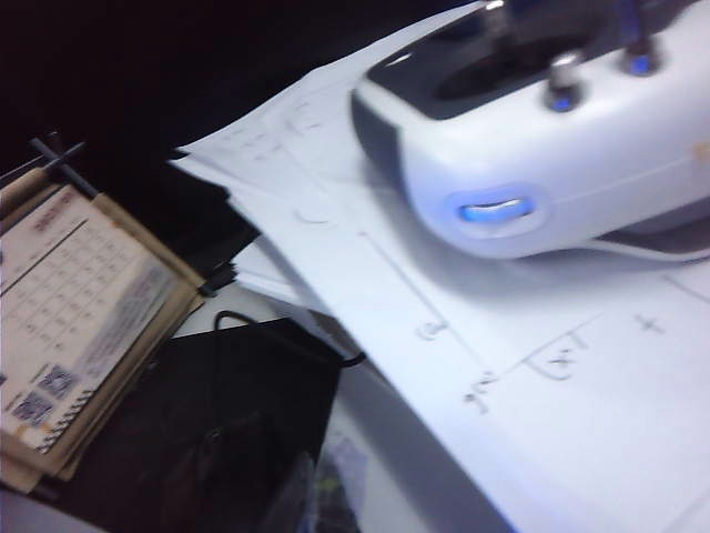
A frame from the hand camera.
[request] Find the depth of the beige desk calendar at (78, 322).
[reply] About 35.7 centimetres
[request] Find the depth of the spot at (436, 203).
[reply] About 14.0 centimetres
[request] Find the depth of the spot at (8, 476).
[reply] About 29.6 centimetres
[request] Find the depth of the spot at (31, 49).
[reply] About 37.8 centimetres
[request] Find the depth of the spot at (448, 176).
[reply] About 13.2 centimetres
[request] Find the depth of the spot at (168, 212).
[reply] About 47.4 centimetres
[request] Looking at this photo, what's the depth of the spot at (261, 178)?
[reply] About 28.5 centimetres
